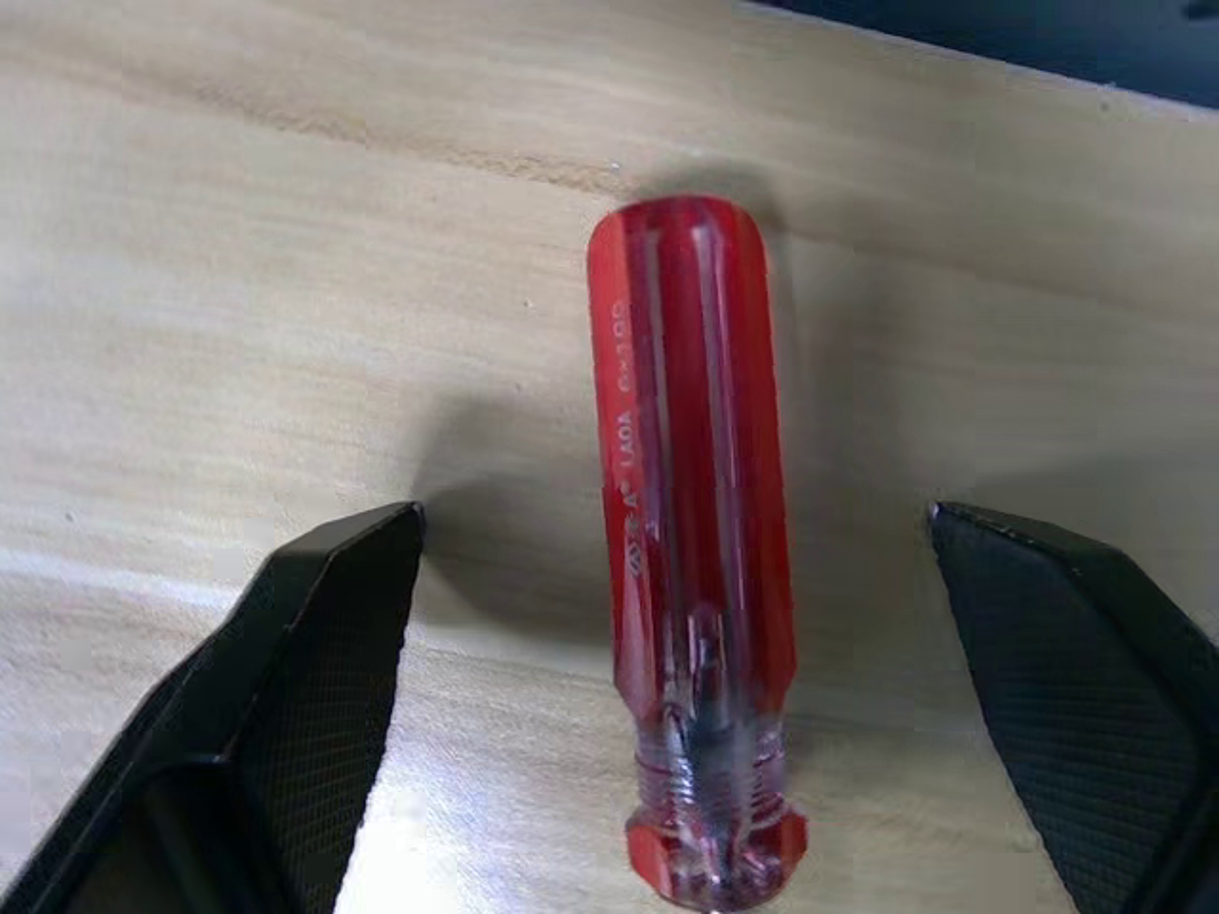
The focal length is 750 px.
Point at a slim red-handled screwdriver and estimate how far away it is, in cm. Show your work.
Location: (688, 404)
Endpoints: (609, 559), (786, 547)
Apparent size = √((786 − 609)² + (559 − 547)²) = 177 px
Physical size ≈ 2.1 cm
Distance from the camera = focal length × physical size / apparent size = 750 × 2.1 / 177 = 8.9 cm
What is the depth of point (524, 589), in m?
0.10
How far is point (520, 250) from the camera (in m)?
0.10
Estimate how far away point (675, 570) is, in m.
0.09
